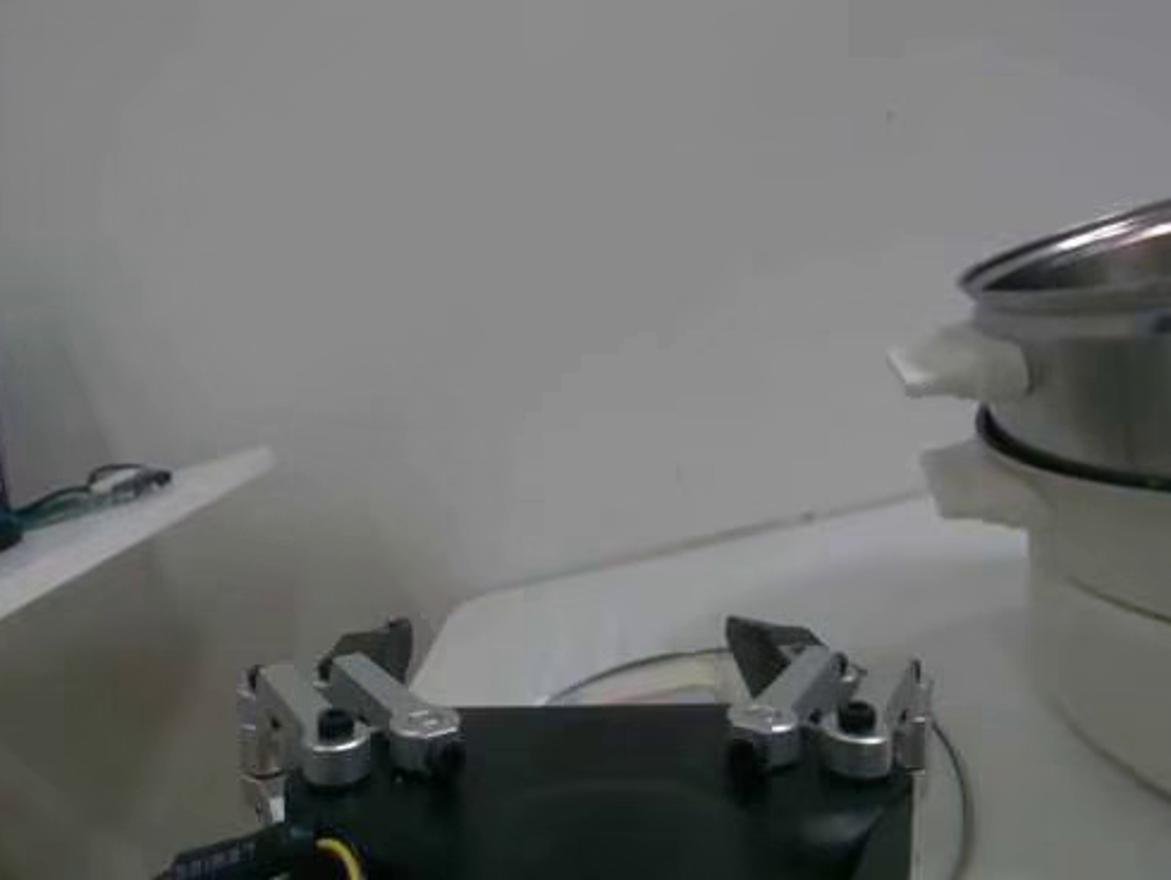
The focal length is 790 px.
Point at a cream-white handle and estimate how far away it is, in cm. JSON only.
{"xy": [966, 364], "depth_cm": 32.9}
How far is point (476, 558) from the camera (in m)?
0.811
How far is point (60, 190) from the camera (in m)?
0.791
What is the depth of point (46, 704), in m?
0.956
